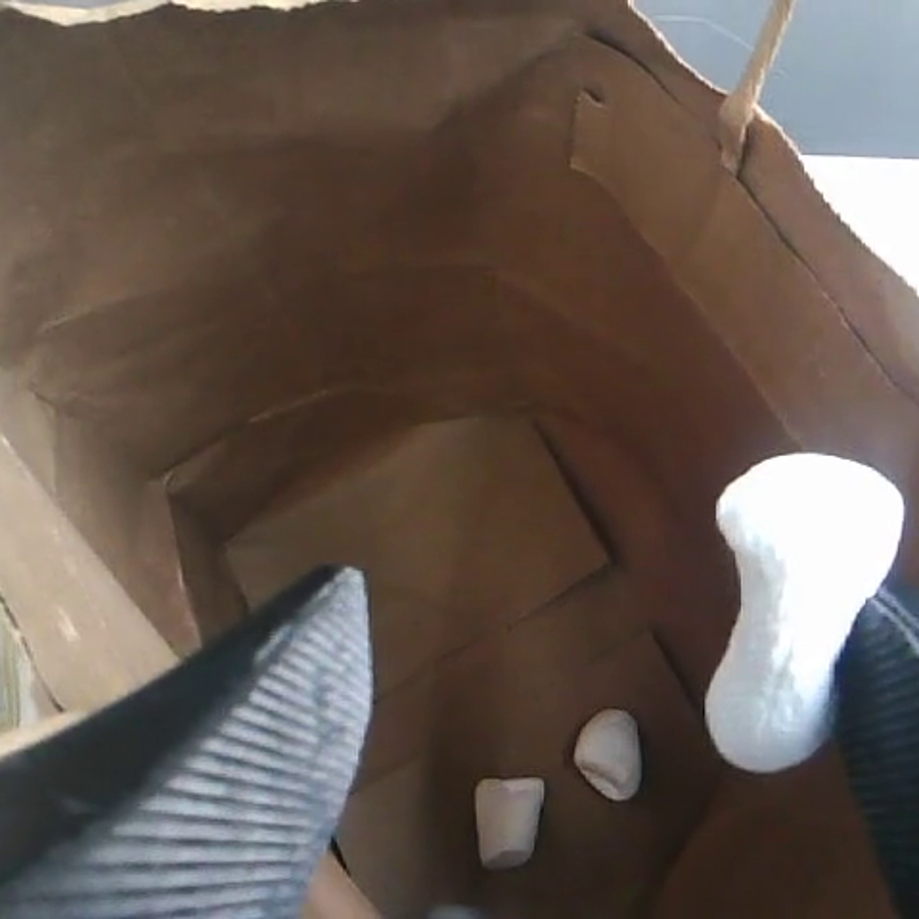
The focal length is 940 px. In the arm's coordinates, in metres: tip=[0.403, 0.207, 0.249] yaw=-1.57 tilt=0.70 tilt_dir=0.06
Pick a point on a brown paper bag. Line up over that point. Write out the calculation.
Brown paper bag: at (364, 230)
Spot straight below the gripper: (608, 732)
Gap right in the image ≈ -0.071 m
Gap up in the image ≈ 0.133 m
Image right, in the arm's axes = (cos(yaw), sin(yaw)) = (cos(-1.57), sin(-1.57)) = (0.001, -1.000)
Image up, in the arm's axes = (-sin(yaw), cos(yaw)) = (1.000, 0.001)
Move = gap right × image right + gap up × image up = -0.071 × (0.001, -1.000) + 0.133 × (1.000, 0.001) = (0.133, 0.071) m
Target = tip + move = (0.403, 0.207) + (0.133, 0.071) = (0.536, 0.278) m
Length of the move = √(0.133² + 0.071²) = 0.151 m
Lined up before moving (within 0.02 m)? 0.151 ≥ 0.02, so no
